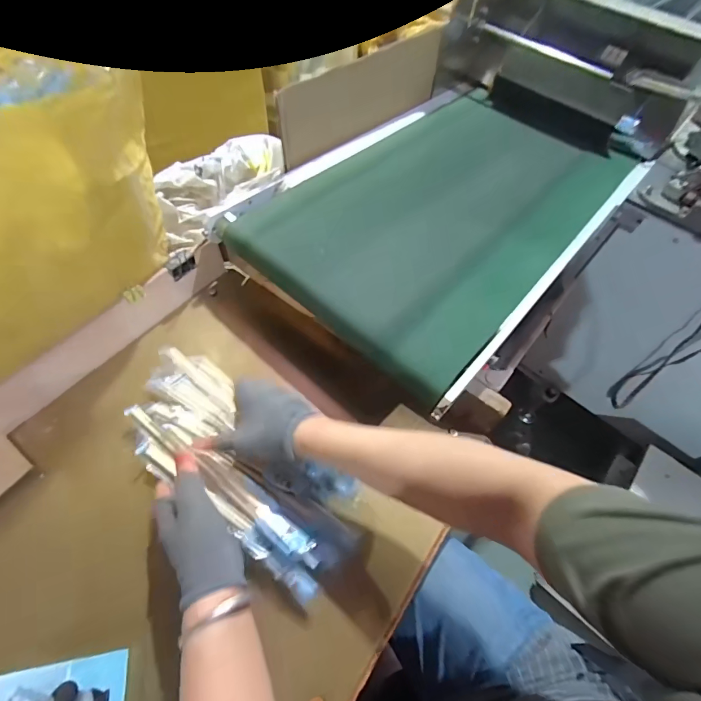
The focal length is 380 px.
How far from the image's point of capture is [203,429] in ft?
1.465

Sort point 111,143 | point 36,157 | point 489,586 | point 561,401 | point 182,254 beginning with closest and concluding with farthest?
1. point 36,157
2. point 111,143
3. point 489,586
4. point 182,254
5. point 561,401

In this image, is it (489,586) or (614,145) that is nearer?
(489,586)

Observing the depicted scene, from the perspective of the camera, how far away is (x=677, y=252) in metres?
0.633

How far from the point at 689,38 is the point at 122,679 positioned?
1214mm

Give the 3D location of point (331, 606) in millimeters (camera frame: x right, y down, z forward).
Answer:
(-21, 276, 406)

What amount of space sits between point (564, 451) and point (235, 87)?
159.2 centimetres

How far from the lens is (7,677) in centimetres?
34.2

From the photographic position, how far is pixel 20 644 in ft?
1.186

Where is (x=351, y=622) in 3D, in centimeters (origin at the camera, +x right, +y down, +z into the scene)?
(0.1, 28.7, 39.8)

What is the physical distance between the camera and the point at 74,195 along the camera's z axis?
35.6 centimetres

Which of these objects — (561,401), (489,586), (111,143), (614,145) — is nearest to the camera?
(111,143)

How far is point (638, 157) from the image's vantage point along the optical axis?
2.372 ft

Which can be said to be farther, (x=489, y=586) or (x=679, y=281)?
(x=679, y=281)

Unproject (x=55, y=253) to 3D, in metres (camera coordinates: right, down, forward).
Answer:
(-0.296, -0.097, 0.378)

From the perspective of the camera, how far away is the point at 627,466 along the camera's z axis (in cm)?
87.8

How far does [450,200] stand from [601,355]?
1.844 ft

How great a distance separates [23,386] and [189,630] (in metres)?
0.357

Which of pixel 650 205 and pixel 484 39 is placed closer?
pixel 650 205

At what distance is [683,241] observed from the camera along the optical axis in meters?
0.622

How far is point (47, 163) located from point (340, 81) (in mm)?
434

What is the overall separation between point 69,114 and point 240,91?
125.0cm

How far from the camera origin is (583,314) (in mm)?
843
